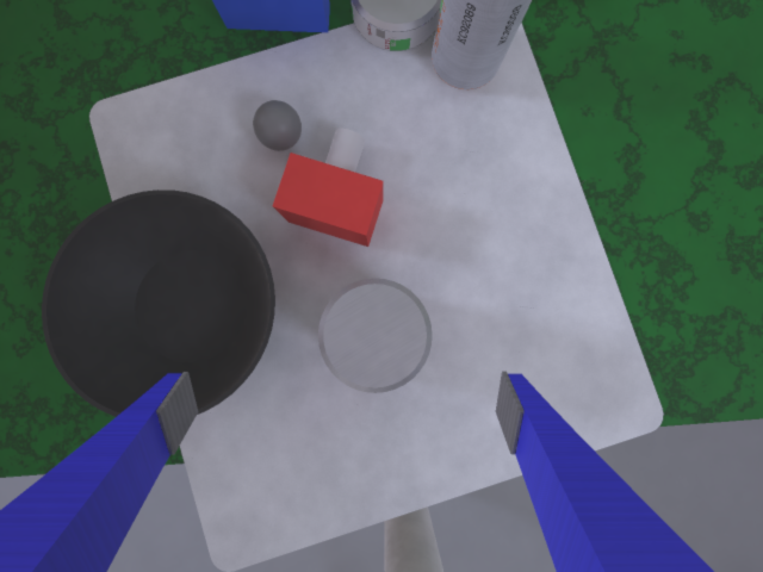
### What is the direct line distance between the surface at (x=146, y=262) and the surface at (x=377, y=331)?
23.7cm

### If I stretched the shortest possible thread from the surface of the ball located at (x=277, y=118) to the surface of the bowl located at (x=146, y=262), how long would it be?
7.4cm

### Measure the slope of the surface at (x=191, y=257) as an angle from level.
0°

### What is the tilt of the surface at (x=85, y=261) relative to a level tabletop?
60°

